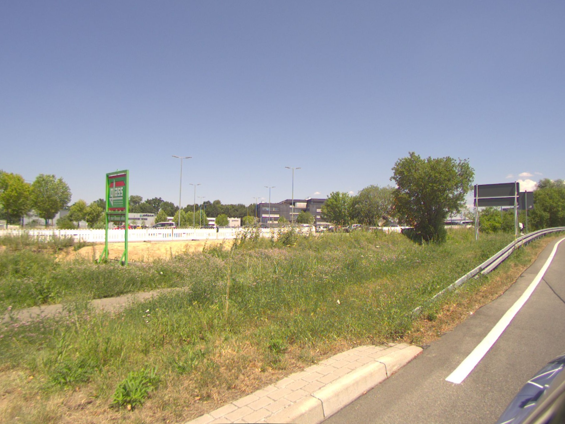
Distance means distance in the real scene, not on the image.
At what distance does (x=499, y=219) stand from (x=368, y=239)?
1293 inches

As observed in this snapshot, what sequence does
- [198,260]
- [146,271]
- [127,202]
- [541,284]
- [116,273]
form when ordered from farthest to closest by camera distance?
[198,260]
[127,202]
[146,271]
[116,273]
[541,284]

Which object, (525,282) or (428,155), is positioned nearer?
(525,282)

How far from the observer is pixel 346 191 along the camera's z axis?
263 ft

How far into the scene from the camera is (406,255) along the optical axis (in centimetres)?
1069

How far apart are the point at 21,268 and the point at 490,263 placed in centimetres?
1181

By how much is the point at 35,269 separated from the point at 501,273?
12.3 meters

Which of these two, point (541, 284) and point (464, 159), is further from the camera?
point (464, 159)

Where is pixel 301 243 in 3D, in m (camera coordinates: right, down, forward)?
(1.01, 1.65, 19.16)

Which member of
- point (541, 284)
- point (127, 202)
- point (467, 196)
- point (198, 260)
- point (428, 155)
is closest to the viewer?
point (541, 284)

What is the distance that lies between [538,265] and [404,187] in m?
23.1

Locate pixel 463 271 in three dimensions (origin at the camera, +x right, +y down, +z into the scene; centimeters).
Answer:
(416, 133, 845)

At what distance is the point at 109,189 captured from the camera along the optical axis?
12825mm

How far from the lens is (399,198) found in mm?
32332

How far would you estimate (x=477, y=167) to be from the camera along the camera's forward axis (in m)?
31.7

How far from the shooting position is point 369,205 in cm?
6520

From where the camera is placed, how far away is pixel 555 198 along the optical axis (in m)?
68.2

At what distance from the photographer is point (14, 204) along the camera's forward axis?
53.4 meters

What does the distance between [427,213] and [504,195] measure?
460 inches

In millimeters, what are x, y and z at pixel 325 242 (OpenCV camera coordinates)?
(2549, 1753, 21140)

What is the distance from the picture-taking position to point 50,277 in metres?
9.24

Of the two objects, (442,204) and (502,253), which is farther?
(442,204)

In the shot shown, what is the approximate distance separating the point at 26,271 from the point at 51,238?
17.0 metres
